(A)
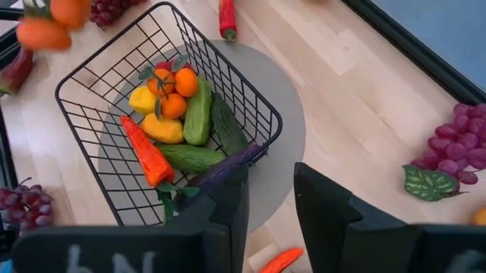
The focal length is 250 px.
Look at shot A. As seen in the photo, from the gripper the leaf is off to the right.
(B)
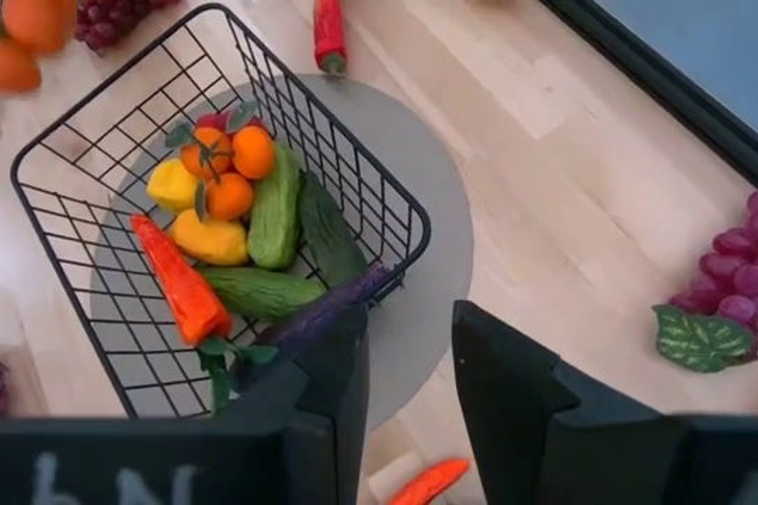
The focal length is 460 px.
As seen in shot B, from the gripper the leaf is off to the right.
